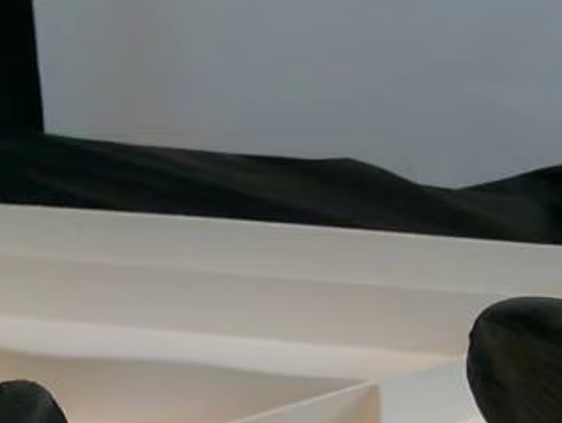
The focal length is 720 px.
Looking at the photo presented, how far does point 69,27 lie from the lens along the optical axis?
554 millimetres

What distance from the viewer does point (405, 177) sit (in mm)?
531

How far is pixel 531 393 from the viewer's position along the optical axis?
0.273 ft

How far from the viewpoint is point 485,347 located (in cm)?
9.8

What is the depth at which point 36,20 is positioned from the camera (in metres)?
0.556

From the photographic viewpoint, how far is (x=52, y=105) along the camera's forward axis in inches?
22.40

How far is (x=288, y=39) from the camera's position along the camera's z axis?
528mm
